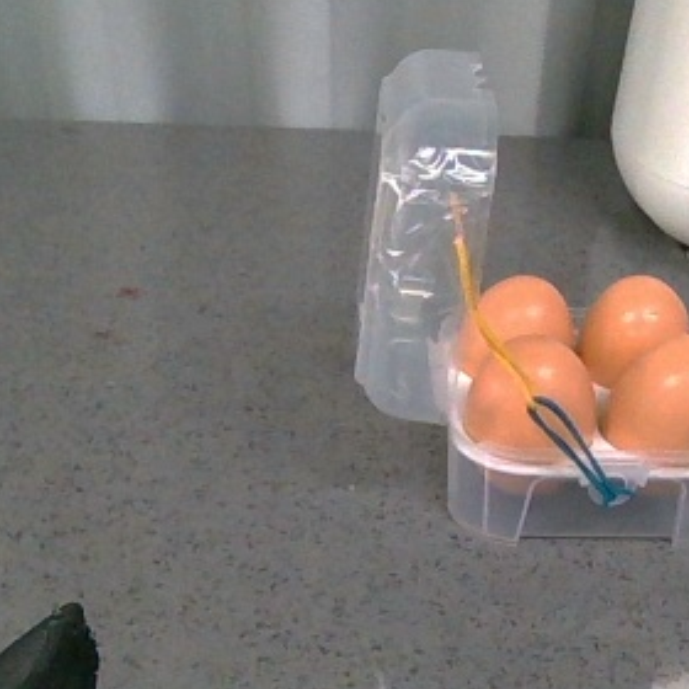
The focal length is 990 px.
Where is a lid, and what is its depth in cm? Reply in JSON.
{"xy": [439, 107], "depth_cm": 26.9}
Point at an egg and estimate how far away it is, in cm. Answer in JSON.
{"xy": [641, 311], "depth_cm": 34.7}
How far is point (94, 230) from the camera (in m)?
0.539
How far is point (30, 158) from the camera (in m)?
0.645
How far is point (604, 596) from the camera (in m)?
0.304
